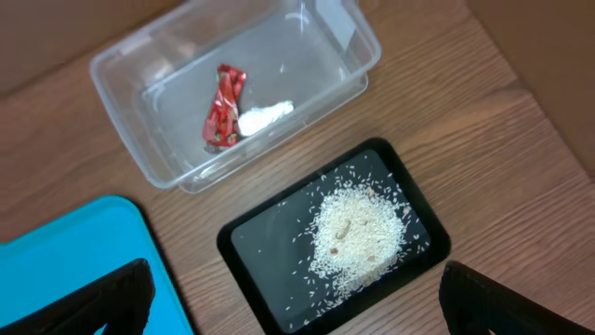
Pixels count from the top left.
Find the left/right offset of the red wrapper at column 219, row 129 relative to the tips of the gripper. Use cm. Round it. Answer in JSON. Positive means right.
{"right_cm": -11}
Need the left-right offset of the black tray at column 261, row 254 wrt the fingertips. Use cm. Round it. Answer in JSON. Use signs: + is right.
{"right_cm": -5}
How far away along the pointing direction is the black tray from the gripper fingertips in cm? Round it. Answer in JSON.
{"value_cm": 27}
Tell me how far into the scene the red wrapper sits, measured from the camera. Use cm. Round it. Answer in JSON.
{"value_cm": 41}
